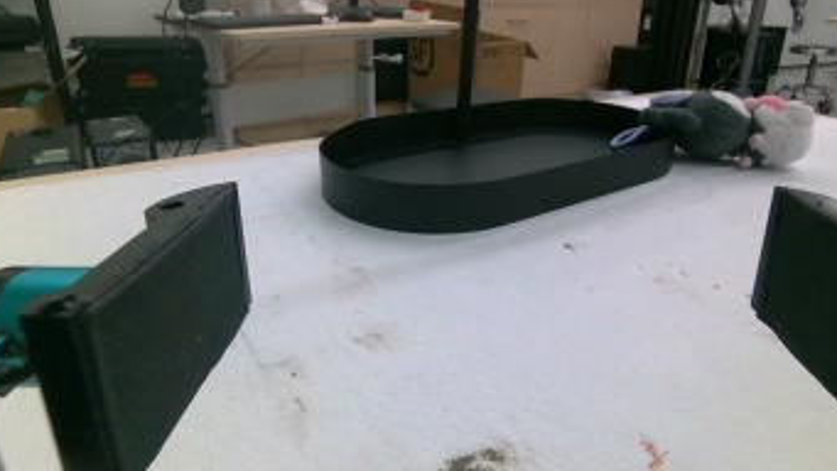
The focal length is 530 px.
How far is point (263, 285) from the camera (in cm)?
25.0
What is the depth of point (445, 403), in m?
0.184
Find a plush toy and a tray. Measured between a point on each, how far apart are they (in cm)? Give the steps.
Plush toy: pixel (752, 131), depth ≈ 41.9 cm
Tray: pixel (445, 170), depth ≈ 40.4 cm
Offset in the image plane ≈ 24.4 cm
Depth offset = 41.9 − 40.4 = 1.5 cm
Straight-line distance = √(offset in the image plane² + depth offset²) = √(24.4² + 1.5²) = 24.4 cm
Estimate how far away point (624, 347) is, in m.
0.214
